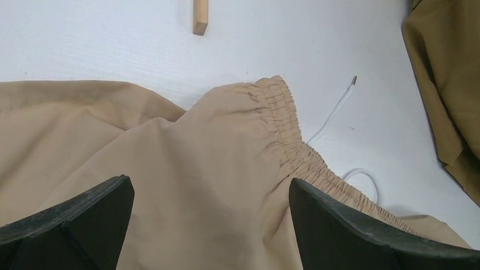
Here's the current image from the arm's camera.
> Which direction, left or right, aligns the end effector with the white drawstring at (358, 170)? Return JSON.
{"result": "right"}
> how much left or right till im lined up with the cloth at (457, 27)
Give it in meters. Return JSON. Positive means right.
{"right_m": 0.307}
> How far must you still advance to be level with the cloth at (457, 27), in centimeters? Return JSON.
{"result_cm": 28.6}
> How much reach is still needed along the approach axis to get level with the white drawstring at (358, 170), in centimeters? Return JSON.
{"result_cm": 13.5}
